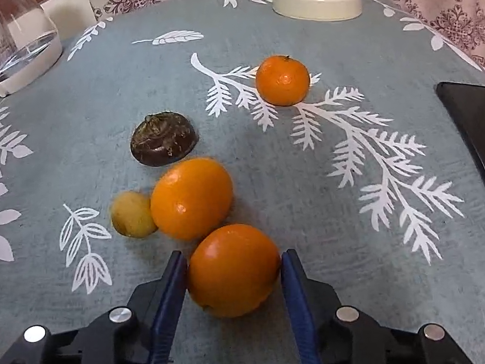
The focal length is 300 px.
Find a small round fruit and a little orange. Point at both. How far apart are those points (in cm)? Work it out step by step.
Small round fruit: at (133, 213), depth ≈ 14.8 cm
Little orange: at (282, 79), depth ≈ 19.6 cm
Gap across the image ≈ 12.3 cm
Depth gap = 19.6 - 14.8 = 4.8 cm
Total distance = √(gap across the image² + depth gap²) = √(12.3² + 4.8²) = 13.2 cm
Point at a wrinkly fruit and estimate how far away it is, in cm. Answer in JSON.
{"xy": [164, 145], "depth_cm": 18.2}
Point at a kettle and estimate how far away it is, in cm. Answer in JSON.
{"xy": [10, 43], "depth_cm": 35.7}
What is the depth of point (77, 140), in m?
0.235
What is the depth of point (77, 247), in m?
0.163
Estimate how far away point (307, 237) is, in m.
0.142
